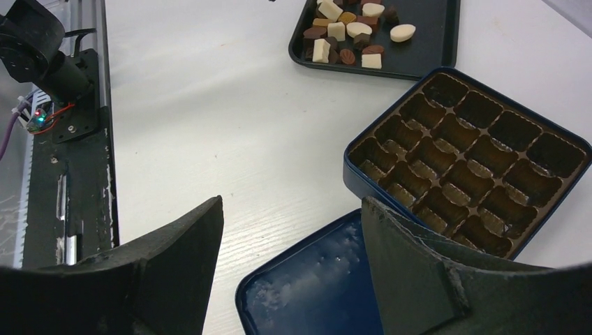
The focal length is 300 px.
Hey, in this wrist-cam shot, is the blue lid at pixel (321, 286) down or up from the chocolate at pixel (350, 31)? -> down
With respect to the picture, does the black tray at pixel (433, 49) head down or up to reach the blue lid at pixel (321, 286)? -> down
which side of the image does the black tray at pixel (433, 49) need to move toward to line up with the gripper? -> left
